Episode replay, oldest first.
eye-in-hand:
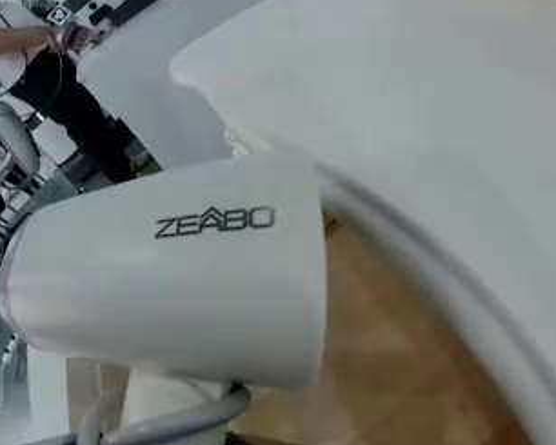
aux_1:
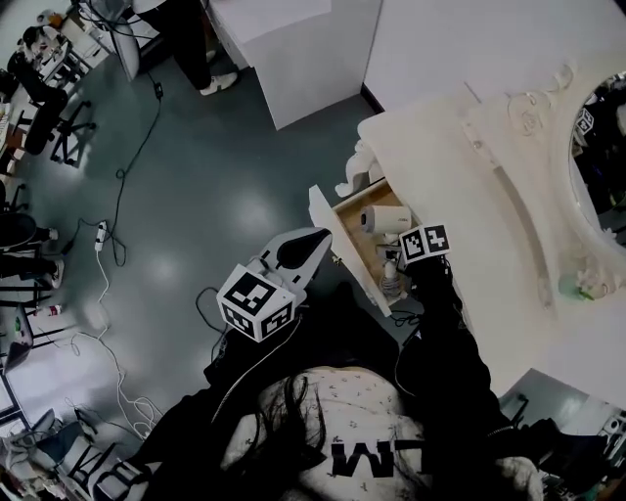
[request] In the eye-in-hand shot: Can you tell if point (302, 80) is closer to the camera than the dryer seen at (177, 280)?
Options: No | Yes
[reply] No
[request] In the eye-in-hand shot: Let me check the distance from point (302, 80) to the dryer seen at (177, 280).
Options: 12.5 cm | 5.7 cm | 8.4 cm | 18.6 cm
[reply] 12.5 cm
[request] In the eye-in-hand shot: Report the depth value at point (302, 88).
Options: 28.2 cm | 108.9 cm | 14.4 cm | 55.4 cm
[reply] 14.4 cm
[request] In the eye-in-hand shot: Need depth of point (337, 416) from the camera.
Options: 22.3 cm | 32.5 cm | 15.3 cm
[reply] 15.3 cm
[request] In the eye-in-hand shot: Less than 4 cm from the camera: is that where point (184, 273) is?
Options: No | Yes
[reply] No
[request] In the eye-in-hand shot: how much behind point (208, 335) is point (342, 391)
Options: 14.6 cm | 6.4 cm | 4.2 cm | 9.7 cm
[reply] 9.7 cm
